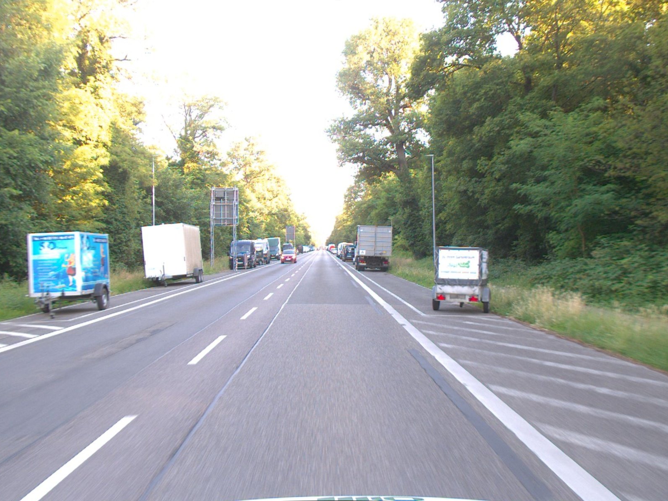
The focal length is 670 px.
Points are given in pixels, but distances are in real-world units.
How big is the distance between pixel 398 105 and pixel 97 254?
5379 centimetres

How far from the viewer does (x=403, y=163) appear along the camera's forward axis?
70.4 metres

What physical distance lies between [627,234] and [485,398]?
20.6m

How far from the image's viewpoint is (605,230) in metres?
26.2

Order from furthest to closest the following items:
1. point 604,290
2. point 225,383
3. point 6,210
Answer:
point 6,210
point 604,290
point 225,383

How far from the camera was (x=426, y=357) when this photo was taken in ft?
33.0

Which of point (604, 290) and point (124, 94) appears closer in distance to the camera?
point (604, 290)

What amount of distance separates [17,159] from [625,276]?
2312 cm

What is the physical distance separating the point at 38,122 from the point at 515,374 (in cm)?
2539

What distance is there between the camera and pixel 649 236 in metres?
24.6

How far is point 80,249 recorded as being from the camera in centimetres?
1785

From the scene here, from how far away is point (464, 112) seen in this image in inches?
1367

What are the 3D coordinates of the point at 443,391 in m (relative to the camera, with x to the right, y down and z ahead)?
(1.22, 1.49, 7.51)

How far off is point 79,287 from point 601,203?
1949cm

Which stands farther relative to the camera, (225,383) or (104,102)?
(104,102)

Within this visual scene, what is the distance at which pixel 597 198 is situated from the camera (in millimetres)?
23522

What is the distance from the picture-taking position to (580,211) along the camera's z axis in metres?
25.3

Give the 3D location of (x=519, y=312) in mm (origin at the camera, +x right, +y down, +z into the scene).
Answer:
(4450, 1415, 16154)

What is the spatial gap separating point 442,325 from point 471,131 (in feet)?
86.4

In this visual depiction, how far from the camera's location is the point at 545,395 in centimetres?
749

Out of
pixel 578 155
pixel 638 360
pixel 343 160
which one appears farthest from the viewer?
pixel 343 160

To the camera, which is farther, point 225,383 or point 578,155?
point 578,155

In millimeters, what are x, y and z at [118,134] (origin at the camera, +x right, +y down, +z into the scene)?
(-14755, -7571, 46202)
